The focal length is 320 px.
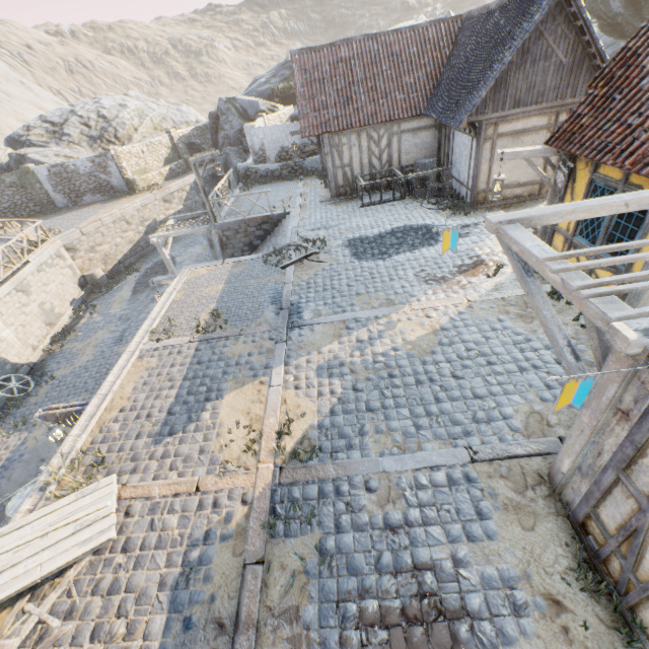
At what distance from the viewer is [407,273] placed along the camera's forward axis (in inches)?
385

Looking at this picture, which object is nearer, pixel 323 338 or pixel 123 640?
pixel 123 640

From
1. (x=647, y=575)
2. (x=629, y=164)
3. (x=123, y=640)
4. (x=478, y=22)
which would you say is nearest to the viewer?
(x=647, y=575)

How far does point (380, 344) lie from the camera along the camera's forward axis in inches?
297

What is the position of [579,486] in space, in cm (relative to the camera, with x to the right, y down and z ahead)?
(315, 200, 401)

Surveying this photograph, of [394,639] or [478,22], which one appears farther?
[478,22]

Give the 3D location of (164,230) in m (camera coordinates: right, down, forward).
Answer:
(-8.66, -5.09, 17.59)

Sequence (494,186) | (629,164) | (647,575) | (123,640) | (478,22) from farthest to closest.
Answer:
(478,22) > (494,186) > (629,164) > (123,640) > (647,575)

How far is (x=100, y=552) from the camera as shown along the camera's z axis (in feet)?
16.3

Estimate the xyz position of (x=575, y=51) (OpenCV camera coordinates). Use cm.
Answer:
(756, -823, 977)

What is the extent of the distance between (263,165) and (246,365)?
17596mm

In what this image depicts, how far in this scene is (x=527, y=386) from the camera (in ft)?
19.7

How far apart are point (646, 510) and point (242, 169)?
23.3 m

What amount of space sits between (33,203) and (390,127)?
89.0 feet

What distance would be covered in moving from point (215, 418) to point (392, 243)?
26.9 ft

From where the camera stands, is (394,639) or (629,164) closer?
(394,639)

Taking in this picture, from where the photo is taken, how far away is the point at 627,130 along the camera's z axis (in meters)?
6.09

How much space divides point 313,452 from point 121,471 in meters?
3.66

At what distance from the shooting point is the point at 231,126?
91.1ft

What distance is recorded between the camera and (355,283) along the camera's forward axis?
980cm

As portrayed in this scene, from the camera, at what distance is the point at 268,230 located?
54.7ft

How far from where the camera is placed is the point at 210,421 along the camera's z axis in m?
6.59

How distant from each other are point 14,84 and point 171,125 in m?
63.3
